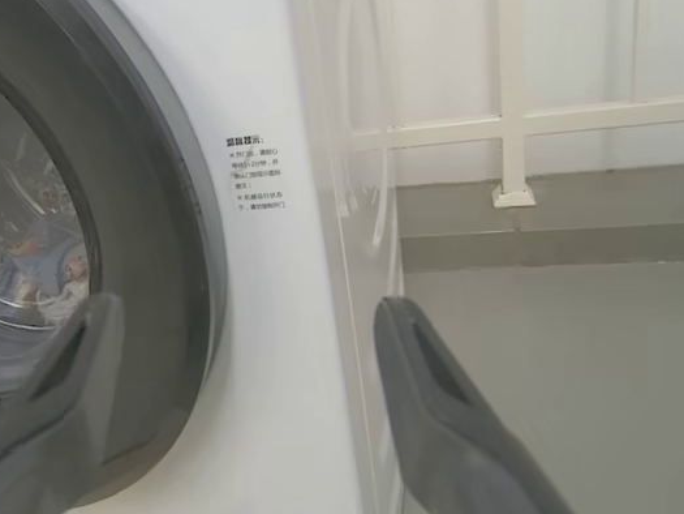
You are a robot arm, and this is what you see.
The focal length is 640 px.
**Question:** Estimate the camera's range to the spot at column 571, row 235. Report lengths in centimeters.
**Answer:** 118.2 centimeters

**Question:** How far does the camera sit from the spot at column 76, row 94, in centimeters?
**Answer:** 32.3 centimeters

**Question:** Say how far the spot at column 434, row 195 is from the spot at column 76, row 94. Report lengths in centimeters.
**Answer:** 111.7 centimeters

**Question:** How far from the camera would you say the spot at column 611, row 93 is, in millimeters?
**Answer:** 1222 millimeters

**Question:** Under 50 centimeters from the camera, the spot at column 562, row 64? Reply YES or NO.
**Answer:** NO

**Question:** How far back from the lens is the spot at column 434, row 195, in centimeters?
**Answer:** 139.1 centimeters

